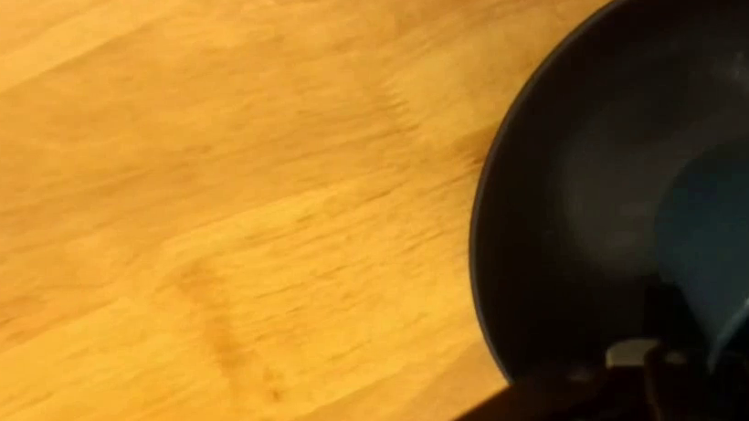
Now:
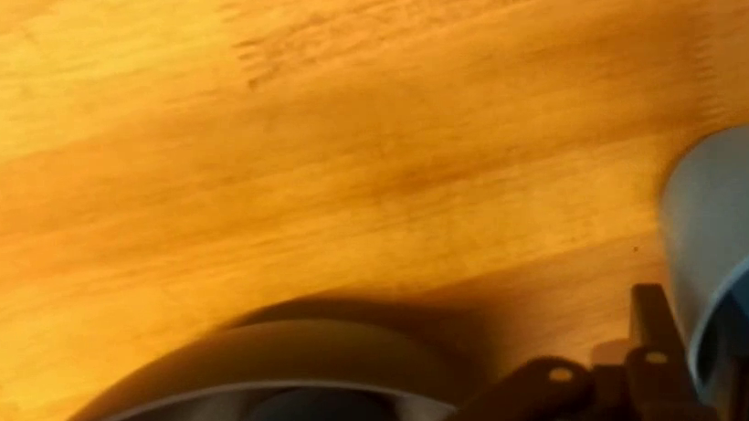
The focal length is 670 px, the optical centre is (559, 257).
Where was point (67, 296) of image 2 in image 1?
[476, 23]
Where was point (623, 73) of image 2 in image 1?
out of view
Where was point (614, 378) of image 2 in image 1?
on the gripper
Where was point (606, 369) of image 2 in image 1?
on the gripper
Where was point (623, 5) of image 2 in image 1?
out of view
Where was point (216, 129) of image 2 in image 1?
out of view
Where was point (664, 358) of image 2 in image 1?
on the gripper
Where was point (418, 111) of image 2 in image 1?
out of view
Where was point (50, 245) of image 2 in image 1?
out of view
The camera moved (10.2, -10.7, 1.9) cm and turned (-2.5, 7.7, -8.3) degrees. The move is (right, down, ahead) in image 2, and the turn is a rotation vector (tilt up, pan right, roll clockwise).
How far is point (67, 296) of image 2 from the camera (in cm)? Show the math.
Same point in image 1: (476, 23)
Lens distortion: small
Corrected for the turn = (476, 23) rotated by (2.5, -7.7, 8.3) degrees = (419, -33)
Shift in x = 419 − 67 = 352 px
Pixels from centre = 419 − 559 = -140 px
Depth = (focal length × move right − pixels from centre × move ahead) ÷ shift = (670 × 10.2 − (-140) × 1.9) ÷ 352 = (6834 − (-266)) ÷ 352 = 7100 ÷ 352 = 20.2 cm
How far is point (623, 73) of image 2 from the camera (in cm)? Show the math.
Same point in image 1: out of view, so can't triangulate
Depth ≈ 20.6 cm
